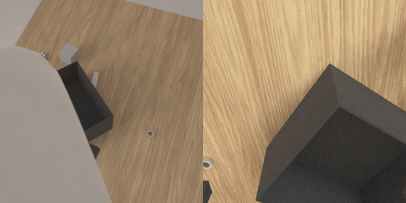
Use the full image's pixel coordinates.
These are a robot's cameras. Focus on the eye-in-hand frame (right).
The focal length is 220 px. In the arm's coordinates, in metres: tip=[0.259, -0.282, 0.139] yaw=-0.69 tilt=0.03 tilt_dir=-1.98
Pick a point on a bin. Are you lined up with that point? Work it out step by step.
Bin: pixel (351, 152)
Spot straight below the gripper: (306, 60)
Error right in the image ≈ 0.061 m
Error up in the image ≈ -0.132 m
Image right, in the arm's axes = (cos(yaw), sin(yaw)) = (cos(-0.69), sin(-0.69)) = (0.771, -0.637)
Image up, in the arm's axes = (-sin(yaw), cos(yaw)) = (0.637, 0.771)
Move = error right × image right + error up × image up = 0.061 × (0.771, -0.637) + (-0.132) × (0.637, 0.771) = (-0.037, -0.141) m
Goal = tip + move = (0.259, -0.282) + (-0.037, -0.141) = (0.222, -0.423) m
Length of the move = √((-0.037)² + (-0.141)²) = 0.146 m
Lined up (within 0.02 m)? 0.146 ≥ 0.02, so no
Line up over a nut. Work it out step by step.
Nut: pixel (206, 162)
Spot straight below the gripper: (306, 60)
Error right in the image ≈ -0.137 m
Error up in the image ≈ -0.144 m
Image right, in the arm's axes = (cos(yaw), sin(yaw)) = (cos(-0.69), sin(-0.69)) = (0.771, -0.637)
Image up, in the arm's axes = (-sin(yaw), cos(yaw)) = (0.637, 0.771)
Move = error right × image right + error up × image up = -0.137 × (0.771, -0.637) + (-0.144) × (0.637, 0.771) = (-0.197, -0.024) m
Goal = tip + move = (0.259, -0.282) + (-0.197, -0.024) = (0.062, -0.306) m
Length of the move = √((-0.197)² + (-0.024)²) = 0.198 m
Lined up before moving (within 0.02 m)? 0.198 ≥ 0.02, so no
